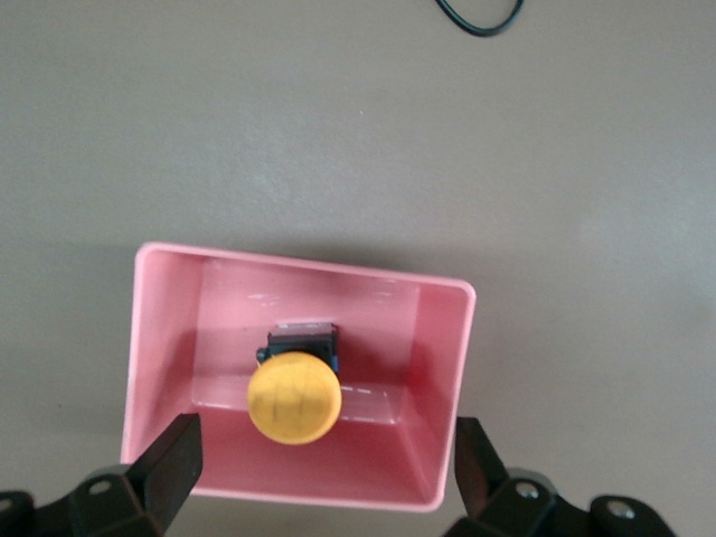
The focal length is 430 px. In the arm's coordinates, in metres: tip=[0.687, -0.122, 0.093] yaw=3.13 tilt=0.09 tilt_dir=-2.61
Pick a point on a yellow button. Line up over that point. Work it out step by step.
Yellow button: pixel (294, 391)
Where the gripper would land: (331, 410)
Gap right in the picture ≈ -0.015 m
Gap up in the picture ≈ 0.010 m
Picture right, in the arm's axes = (cos(yaw), sin(yaw)) = (cos(3.13), sin(3.13)) = (-1.000, 0.012)
Picture up, in the arm's axes = (-sin(yaw), cos(yaw)) = (-0.012, -1.000)
Move = gap right × picture right + gap up × picture up = -0.015 × (-1.000, 0.012) + 0.010 × (-0.012, -1.000) = (0.015, -0.010) m
Goal = tip + move = (0.687, -0.122) + (0.015, -0.010) = (0.702, -0.132) m
Length of the move = √(0.015² + (-0.010)²) = 0.018 m
Lined up already (within 0.02 m)? 0.018 < 0.02, so yes
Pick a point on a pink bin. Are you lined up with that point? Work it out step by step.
Pink bin: pixel (207, 304)
Where the gripper would land: (331, 410)
Gap right in the picture ≈ -0.069 m
Gap up in the picture ≈ 0.035 m
Picture right, in the arm's axes = (cos(yaw), sin(yaw)) = (cos(3.13), sin(3.13)) = (-1.000, 0.012)
Picture up, in the arm's axes = (-sin(yaw), cos(yaw)) = (-0.012, -1.000)
Move = gap right × picture right + gap up × picture up = -0.069 × (-1.000, 0.012) + 0.035 × (-0.012, -1.000) = (0.069, -0.036) m
Goal = tip + move = (0.687, -0.122) + (0.069, -0.036) = (0.756, -0.158) m
Length of the move = √(0.069² + (-0.036)²) = 0.078 m
Lined up (within 0.02 m)? 0.078 ≥ 0.02, so no
